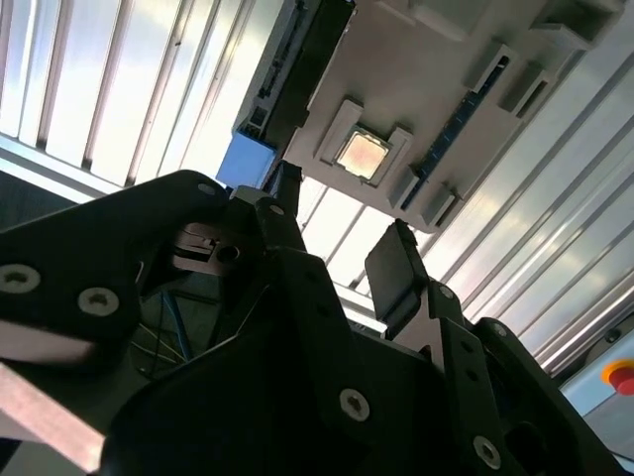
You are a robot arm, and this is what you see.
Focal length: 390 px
Taking point column 252, row 416 as the reference, how far behind it is the disk at column 297, row 80 in depth, in cm? A rough figure will do. Format: JSON
=> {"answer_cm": 10}
Need depth of point column 102, row 122 from the camera. Report lengths in cm. A rough figure will do. Format: JSON
=> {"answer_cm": 34}
From where the camera is, is point column 235, row 93 the more distant one compared to point column 263, row 322? Format: JSON
=> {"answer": true}
Point column 483, row 229 or point column 128, row 73: which one is nearer the camera? Format: JSON
=> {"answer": "point column 128, row 73"}
How far back from the lens is point column 612, row 104, in cm? A rough figure will do. Format: JSON
=> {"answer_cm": 32}
